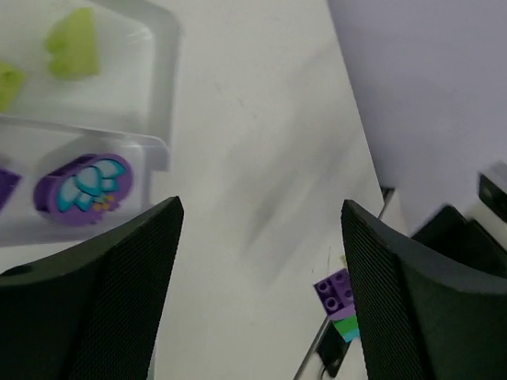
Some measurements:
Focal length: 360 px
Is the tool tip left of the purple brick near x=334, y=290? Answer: Yes
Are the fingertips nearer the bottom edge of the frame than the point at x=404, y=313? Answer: No
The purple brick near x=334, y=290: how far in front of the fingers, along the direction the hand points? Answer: 2.5 cm
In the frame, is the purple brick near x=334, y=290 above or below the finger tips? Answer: Below
